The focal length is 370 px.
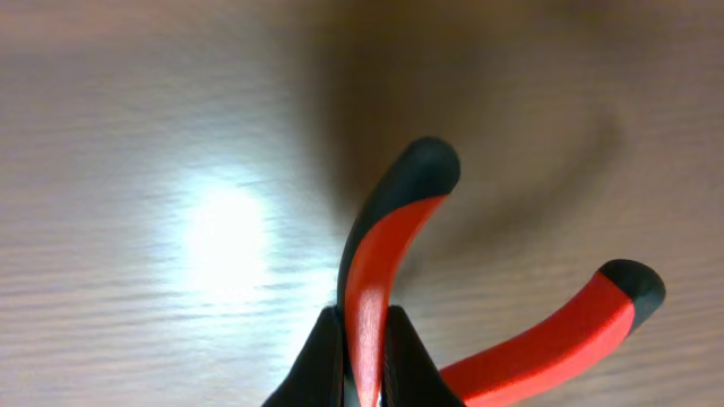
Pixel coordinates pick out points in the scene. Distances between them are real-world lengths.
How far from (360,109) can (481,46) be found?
0.04m

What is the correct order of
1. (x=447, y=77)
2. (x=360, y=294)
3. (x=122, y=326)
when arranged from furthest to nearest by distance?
1. (x=122, y=326)
2. (x=447, y=77)
3. (x=360, y=294)

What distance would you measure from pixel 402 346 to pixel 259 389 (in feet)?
0.34

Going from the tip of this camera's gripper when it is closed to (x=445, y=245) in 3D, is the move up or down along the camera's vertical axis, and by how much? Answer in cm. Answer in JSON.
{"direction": "up", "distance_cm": 2.0}

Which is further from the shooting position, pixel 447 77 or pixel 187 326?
pixel 187 326

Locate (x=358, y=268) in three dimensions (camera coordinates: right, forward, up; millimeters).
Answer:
(0, 79, -14)

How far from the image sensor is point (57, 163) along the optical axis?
108 mm

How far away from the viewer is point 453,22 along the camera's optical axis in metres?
0.10

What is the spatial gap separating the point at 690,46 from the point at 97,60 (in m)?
0.16

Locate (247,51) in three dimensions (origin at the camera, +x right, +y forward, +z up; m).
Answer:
(-0.030, 0.097, 0.040)

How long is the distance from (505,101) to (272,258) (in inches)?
3.45

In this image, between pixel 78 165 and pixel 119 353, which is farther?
pixel 119 353

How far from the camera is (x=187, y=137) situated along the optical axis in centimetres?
10.6

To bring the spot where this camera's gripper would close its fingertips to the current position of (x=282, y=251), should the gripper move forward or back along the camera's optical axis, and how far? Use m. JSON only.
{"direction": "forward", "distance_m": 0.028}

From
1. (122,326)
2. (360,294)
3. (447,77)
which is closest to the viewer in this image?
(360,294)

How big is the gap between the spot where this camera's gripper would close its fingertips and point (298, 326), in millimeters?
48

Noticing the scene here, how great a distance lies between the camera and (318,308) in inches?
5.23

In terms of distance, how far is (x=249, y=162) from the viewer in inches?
4.32

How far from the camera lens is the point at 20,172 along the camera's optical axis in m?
0.11

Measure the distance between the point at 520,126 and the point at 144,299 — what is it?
0.452 ft

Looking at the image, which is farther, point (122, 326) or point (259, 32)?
point (122, 326)

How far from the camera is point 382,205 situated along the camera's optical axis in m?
0.08

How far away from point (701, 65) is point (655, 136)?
0.02m

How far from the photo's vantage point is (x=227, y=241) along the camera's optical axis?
12.1cm

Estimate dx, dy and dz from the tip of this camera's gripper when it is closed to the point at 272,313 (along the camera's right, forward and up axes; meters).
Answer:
(-0.031, 0.039, -0.006)

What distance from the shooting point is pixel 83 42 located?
95 mm

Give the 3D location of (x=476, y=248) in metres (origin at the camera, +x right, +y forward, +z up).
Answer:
(0.040, 0.124, -0.016)
